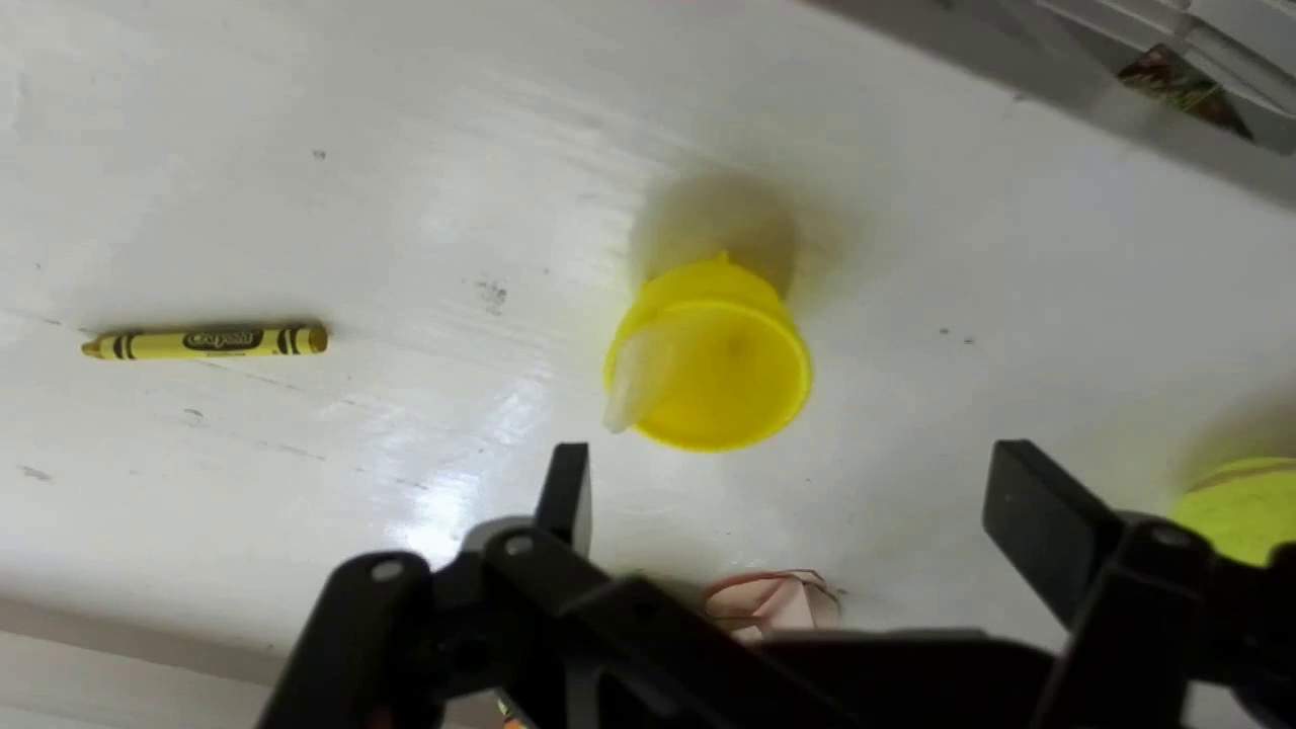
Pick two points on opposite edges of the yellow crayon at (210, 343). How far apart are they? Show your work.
Actual size ~ 8.8 cm
Opposite edges: (82, 347), (327, 340)
Apparent size = sqrt((327 - 82)**2 + (347 - 340)**2) = 245 px
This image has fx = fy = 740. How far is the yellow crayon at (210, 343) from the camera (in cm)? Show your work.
Distance = focal length * actual size / apparent size = 740 * 8.8 / 245 = 26.6 cm
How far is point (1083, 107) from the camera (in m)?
0.189
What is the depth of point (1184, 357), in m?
0.238
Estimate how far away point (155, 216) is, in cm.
22.6
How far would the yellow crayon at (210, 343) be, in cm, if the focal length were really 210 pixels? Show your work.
Distance = focal length * actual size / apparent size = 210 * 8.8 / 245 = 7.5 cm
